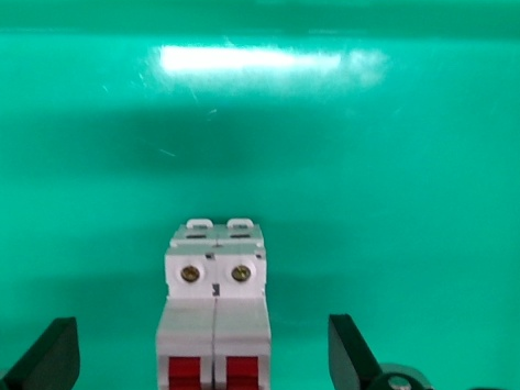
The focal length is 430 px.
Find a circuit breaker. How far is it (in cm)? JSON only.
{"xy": [216, 327], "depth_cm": 13.4}
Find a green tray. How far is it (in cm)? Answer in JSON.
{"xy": [406, 168], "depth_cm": 18.7}
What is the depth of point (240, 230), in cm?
18.0
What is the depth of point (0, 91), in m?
0.182
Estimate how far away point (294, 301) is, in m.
0.198
